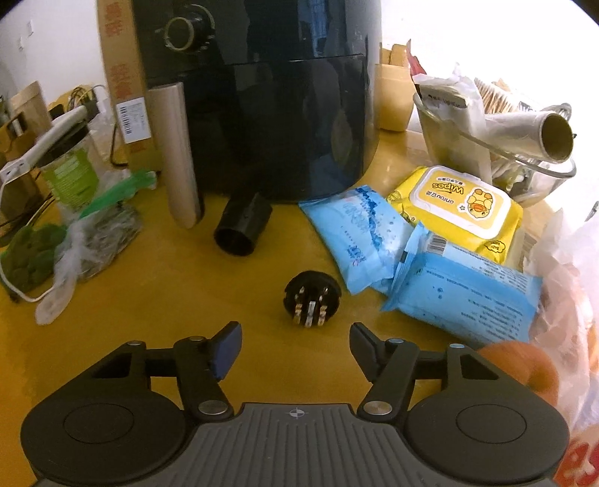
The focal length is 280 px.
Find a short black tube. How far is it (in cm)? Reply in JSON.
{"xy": [242, 229], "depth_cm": 23.0}
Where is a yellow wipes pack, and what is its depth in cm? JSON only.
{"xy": [461, 202], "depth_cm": 22.4}
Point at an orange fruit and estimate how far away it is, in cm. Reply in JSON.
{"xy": [524, 365], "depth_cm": 10.5}
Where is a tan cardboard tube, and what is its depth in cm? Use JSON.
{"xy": [180, 156], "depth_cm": 19.7}
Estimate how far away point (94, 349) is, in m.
0.194
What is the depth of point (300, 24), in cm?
15.6
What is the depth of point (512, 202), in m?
0.205
